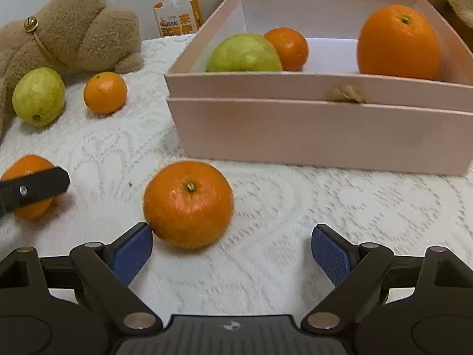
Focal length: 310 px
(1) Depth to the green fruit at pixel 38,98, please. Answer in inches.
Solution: 10.3 inches from the camera.
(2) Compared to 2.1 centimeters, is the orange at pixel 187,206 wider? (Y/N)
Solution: Y
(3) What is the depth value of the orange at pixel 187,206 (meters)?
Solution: It's roughly 0.146 meters from the lens.
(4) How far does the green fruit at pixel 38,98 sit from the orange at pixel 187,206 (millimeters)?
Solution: About 220 millimeters, straight-line.
